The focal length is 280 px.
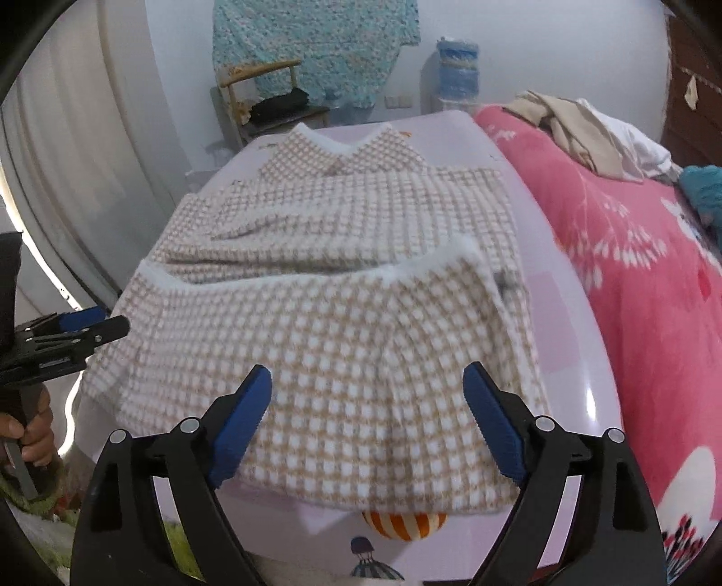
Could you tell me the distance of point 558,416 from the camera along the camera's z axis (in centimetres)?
13.0

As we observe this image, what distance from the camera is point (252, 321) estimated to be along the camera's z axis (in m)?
0.195

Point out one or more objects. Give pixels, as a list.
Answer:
- pink blanket [632,252]

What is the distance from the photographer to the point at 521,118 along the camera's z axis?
1.289ft

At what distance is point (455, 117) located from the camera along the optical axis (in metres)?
0.474

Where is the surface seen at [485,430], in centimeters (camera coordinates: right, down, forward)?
(4.2, 4.7, 8.4)

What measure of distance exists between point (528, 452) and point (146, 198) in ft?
5.829

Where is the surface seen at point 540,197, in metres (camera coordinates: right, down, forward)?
(0.213, -0.123, 0.280)

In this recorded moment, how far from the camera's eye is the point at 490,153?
34.7 cm

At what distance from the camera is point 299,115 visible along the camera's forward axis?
103.0 cm

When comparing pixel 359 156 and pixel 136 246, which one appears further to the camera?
pixel 136 246

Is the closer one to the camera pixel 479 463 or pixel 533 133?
pixel 479 463

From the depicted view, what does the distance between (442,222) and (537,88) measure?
1.744m

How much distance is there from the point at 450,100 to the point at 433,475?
1.711 m

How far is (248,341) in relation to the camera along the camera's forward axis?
0.611ft

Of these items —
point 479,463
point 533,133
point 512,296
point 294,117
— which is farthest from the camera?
point 294,117

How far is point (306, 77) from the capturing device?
129.6 centimetres

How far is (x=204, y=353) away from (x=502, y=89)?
1.840 metres
